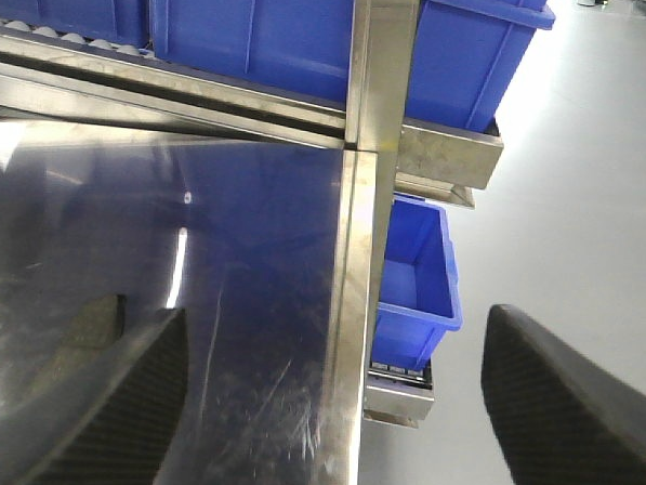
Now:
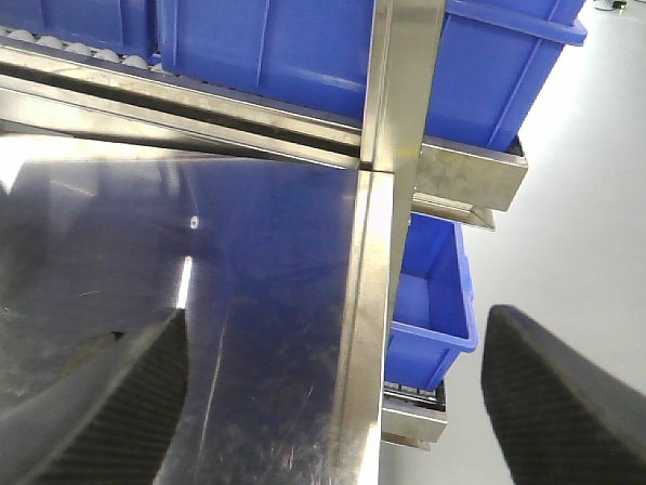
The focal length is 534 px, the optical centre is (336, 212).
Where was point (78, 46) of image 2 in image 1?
[72, 35]
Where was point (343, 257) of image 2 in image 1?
[329, 227]
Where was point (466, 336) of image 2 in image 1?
[451, 315]
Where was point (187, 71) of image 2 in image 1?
[179, 59]
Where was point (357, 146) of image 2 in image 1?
[342, 128]
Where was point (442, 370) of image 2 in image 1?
[428, 350]
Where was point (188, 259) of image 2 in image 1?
[183, 230]
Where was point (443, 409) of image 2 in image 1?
[430, 388]
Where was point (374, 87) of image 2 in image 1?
[357, 70]
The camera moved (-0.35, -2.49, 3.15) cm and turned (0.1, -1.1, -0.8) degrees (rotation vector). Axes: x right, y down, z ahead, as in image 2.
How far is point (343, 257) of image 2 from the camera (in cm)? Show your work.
Same point in image 1: (329, 227)
Lens distortion: small
Corrected for the turn = (329, 227) rotated by (-0.1, 1.1, 0.8) degrees = (339, 228)
Parallax in y = 228 − 257 = -29 px
Pixels from centre = 228 − 212 = 16 px
Depth = (focal length × move down − pixels from centre × move ahead) ÷ parallax = (534 × (-2.49) − 16 × 3.15) ÷ (-29) = (-1329.66 − 50.4) ÷ (-29) = -1380.06 ÷ (-29) = 47.6 cm
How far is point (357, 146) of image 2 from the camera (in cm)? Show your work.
Same point in image 1: (342, 128)
Lens distortion: small
Corrected for the turn = (342, 128) rotated by (-0.1, 1.1, 0.8) degrees = (353, 129)
Parallax in y = 129 − 146 = -17 px
Pixels from centre = 129 − 212 = -83 px
Depth = (focal length × move down − pixels from centre × move ahead) ÷ parallax = (534 × (-2.49) − (-83) × 3.15) ÷ (-17) = (-1329.66 − (-261.45)) ÷ (-17) = -1068.21 ÷ (-17) = 62.8 cm
